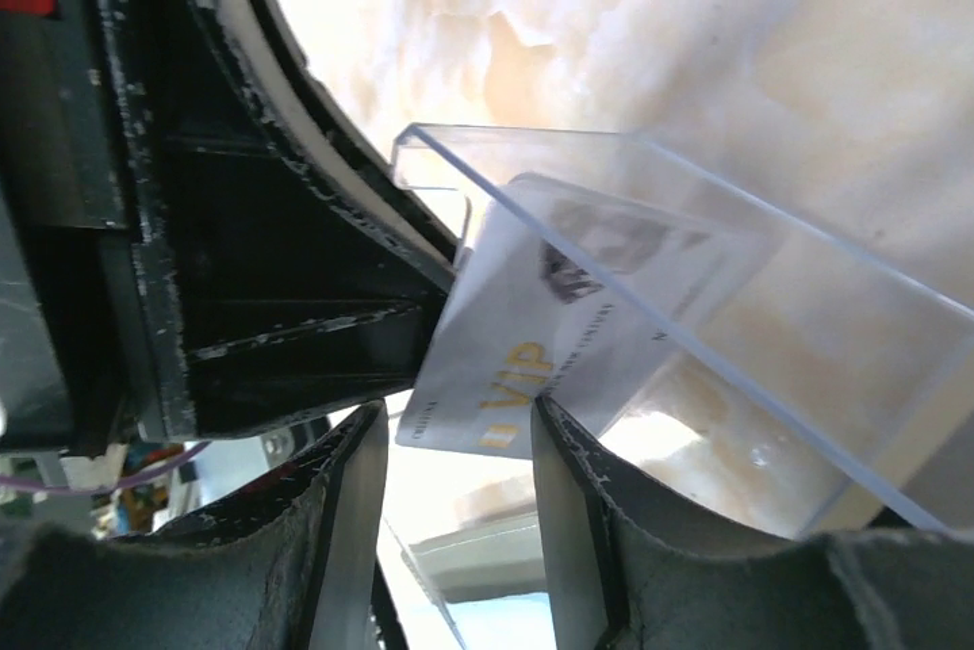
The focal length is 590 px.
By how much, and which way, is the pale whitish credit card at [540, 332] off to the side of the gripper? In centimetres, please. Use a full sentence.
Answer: The left-right offset of the pale whitish credit card at [540, 332] with respect to the end effector is 1.8 centimetres right.
